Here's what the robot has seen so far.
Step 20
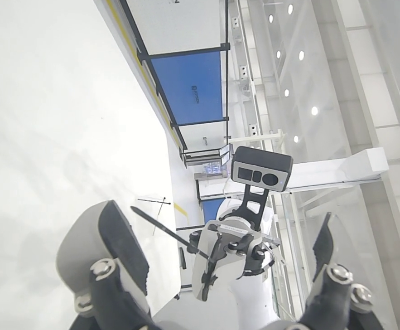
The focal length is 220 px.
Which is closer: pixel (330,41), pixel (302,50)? Pixel (330,41)
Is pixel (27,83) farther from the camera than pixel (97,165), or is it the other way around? Pixel (97,165)
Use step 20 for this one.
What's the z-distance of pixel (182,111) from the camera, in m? 3.32 meters
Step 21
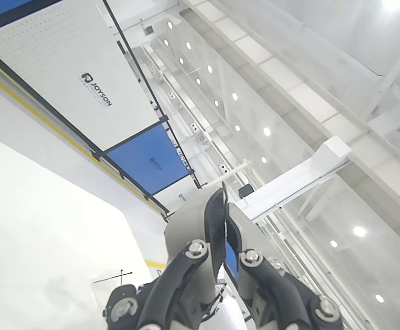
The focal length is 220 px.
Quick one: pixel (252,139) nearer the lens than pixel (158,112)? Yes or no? No
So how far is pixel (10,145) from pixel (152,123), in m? 1.49 meters
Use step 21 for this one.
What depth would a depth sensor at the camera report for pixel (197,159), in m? 5.81 meters
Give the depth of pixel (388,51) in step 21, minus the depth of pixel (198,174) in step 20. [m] -2.49 meters
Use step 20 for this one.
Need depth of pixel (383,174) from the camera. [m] 3.09 meters
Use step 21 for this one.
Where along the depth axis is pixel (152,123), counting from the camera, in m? 2.71 meters
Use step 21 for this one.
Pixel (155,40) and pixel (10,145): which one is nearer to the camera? Pixel (10,145)
